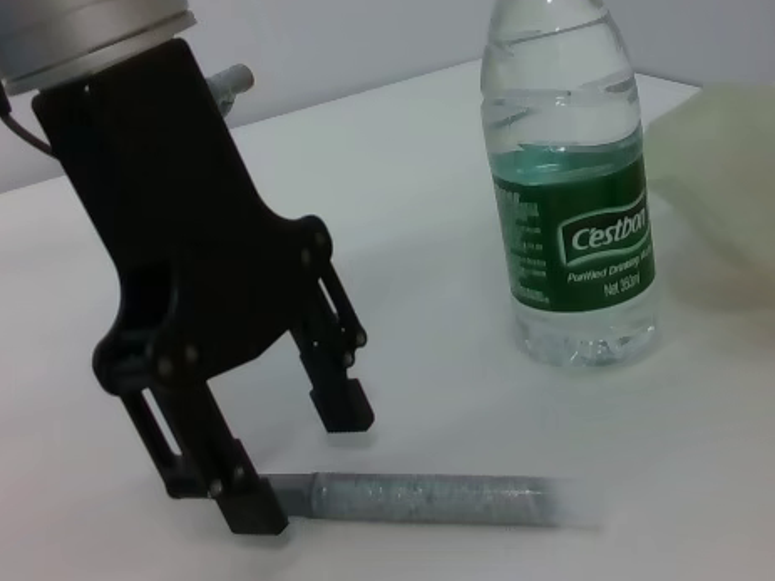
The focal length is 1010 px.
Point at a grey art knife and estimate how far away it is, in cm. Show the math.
Pixel: (427, 501)
Edge pixels: (432, 522), (434, 475)
Apparent size = sqrt((434 - 432)^2 + (522 - 475)^2) = 47 px
True size ≈ 1.6 cm
Distance from the camera = focal length * true size / apparent size = 1010 * 1.6 / 47 = 34.4 cm
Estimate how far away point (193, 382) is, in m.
0.290
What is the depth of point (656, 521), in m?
0.325
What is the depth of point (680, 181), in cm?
43.1
